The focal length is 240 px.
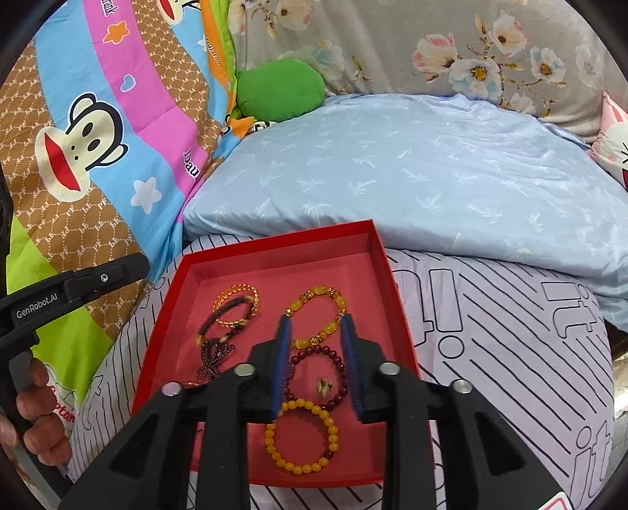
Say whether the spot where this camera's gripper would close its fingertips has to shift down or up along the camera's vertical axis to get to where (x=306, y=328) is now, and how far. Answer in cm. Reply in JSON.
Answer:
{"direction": "down", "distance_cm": 2.7}

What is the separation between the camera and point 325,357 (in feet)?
0.683

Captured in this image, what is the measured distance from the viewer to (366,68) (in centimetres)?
69.2

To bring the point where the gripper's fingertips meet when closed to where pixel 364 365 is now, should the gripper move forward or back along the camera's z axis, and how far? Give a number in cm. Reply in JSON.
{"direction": "back", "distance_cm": 4.6}

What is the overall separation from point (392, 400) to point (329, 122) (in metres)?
0.703

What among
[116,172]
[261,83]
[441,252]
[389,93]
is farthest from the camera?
[389,93]

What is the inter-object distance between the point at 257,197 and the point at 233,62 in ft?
2.286

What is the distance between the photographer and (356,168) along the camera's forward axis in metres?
0.375

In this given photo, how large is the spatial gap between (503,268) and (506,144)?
418 millimetres

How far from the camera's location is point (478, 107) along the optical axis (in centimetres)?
56.7

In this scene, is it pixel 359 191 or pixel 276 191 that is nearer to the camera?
pixel 359 191

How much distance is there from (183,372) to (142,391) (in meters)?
0.059

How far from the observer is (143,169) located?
12.58 inches

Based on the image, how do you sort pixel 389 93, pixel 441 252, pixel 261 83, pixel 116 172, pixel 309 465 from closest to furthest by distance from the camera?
pixel 309 465
pixel 441 252
pixel 116 172
pixel 261 83
pixel 389 93

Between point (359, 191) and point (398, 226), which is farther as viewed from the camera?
point (359, 191)

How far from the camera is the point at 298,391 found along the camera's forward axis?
7.47 inches

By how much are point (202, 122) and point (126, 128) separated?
185 millimetres

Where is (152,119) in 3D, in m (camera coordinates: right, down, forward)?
(-0.330, -0.294, 0.345)

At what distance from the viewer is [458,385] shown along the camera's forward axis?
6.4 cm

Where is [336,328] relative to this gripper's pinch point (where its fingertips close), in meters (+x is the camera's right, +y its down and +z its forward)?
(0.019, 0.025, 0.096)

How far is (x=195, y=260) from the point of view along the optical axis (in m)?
0.288

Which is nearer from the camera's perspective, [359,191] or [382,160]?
[359,191]

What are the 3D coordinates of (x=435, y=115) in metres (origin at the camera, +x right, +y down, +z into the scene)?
(0.362, -0.448, 0.564)

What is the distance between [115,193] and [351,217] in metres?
0.367

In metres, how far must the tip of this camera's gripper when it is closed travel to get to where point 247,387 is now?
0.062

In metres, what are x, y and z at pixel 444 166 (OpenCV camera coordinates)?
(0.216, -0.164, 0.344)

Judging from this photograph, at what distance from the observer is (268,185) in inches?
14.93
